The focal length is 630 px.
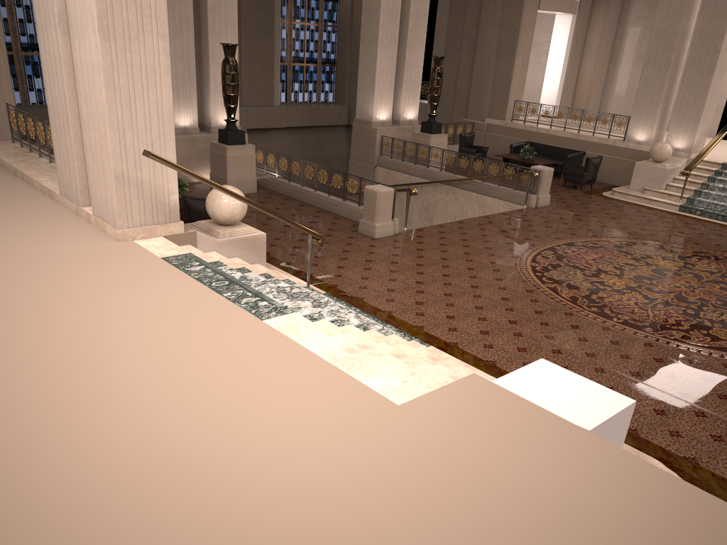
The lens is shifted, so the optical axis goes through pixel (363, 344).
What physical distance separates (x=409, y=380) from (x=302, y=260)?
215 inches

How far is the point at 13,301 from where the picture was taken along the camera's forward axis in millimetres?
5011

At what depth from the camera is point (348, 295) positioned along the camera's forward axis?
8254 mm

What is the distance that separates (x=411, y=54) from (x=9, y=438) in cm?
1588

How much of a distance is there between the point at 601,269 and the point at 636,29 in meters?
15.2

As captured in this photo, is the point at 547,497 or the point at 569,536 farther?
the point at 547,497

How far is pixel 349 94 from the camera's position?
23.9 meters

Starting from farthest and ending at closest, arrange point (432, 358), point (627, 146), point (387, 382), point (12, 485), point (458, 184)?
point (627, 146) → point (458, 184) → point (432, 358) → point (387, 382) → point (12, 485)

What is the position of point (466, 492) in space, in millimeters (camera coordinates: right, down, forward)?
(539, 776, 3266)

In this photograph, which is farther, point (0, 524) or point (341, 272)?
point (341, 272)

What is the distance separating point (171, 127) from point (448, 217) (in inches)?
388

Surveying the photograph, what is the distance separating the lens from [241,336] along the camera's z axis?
4.73 metres

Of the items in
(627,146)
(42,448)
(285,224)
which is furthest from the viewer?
(627,146)

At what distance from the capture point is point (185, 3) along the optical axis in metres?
12.3

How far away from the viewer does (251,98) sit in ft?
70.0

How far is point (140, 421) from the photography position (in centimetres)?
364

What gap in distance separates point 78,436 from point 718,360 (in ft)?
22.4

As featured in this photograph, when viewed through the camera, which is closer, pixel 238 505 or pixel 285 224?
pixel 238 505

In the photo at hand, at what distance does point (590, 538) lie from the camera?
303cm

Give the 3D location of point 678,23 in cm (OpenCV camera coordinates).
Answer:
(746, -761, 1482)

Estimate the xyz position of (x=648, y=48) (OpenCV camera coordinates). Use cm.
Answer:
(704, -730, 1544)

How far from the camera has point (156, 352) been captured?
174 inches

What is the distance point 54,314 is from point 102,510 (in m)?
2.44
